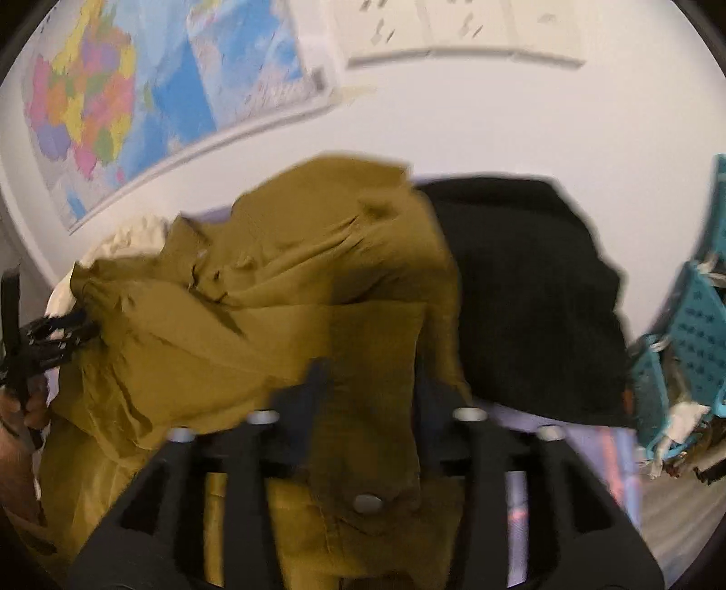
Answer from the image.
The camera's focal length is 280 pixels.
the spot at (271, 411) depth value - 8.1 cm
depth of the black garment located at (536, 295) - 15.1 cm
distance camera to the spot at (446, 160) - 26.0 cm
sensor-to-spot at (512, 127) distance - 21.5 cm
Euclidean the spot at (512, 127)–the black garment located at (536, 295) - 18.3 cm
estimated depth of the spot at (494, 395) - 14.3 cm
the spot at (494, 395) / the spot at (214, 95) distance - 39.5 cm
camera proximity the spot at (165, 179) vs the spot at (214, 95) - the spot at (214, 95)
